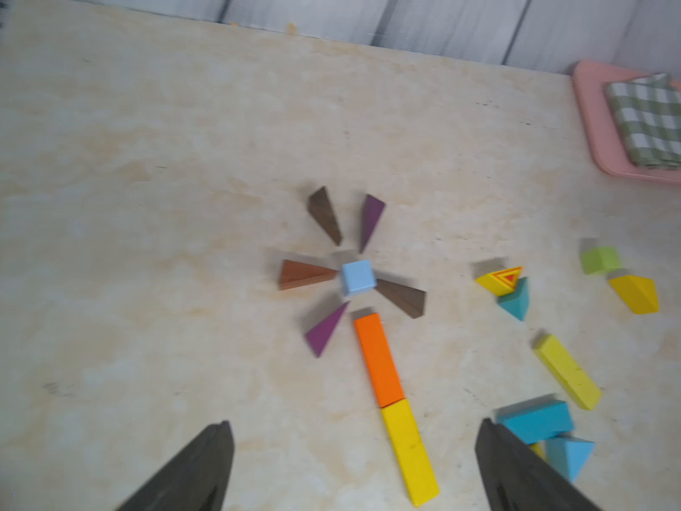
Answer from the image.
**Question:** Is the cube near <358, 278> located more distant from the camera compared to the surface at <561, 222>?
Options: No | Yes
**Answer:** No

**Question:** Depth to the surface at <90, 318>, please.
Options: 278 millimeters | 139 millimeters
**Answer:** 278 millimeters

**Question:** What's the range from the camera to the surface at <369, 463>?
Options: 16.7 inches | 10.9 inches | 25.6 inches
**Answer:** 10.9 inches

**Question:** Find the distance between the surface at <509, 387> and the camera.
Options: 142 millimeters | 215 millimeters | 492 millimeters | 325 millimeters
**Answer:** 325 millimeters

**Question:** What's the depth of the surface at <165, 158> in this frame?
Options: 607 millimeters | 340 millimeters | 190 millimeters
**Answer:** 340 millimeters

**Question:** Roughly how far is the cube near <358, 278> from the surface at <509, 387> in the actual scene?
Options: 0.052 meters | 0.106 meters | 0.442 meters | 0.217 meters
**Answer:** 0.217 meters

